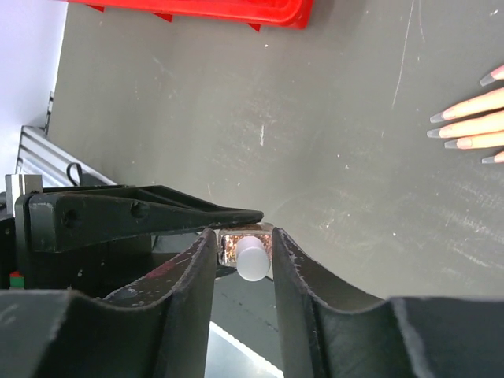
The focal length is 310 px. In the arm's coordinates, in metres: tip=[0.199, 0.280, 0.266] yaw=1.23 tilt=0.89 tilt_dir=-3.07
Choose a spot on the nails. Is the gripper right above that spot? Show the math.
Nails: pixel (435, 117)
Going straight down, the gripper lands at: (339, 194)
Offset right in the image: about 0.099 m
Offset up in the image: about 0.087 m
Image right, in the arm's axes = (cos(yaw), sin(yaw)) = (cos(1.23), sin(1.23)) = (0.334, 0.942)
Image up, in the arm's axes = (-sin(yaw), cos(yaw)) = (-0.942, 0.334)
Move = offset right * image right + offset up * image up = 0.099 * (0.334, 0.942) + 0.087 * (-0.942, 0.334) = (-0.049, 0.122) m
Target = tip + move = (0.199, 0.280) + (-0.049, 0.122) = (0.150, 0.402) m
Distance to move = sqrt((-0.049)^2 + 0.122^2) = 0.131 m
Lined up (within 0.02 m)? 0.131 >= 0.02, so no
